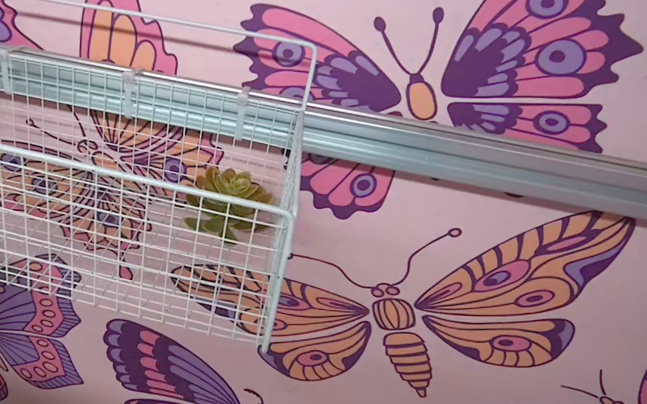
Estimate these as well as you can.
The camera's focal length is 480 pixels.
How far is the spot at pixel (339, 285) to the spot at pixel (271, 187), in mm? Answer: 115 mm
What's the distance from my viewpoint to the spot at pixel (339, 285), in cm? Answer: 47.0 cm
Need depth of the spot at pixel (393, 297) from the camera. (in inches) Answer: 18.8 in
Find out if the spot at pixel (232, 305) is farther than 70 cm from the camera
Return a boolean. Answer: false
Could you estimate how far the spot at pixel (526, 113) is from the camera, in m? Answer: 0.411 m
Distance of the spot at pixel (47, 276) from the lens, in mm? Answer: 447 mm
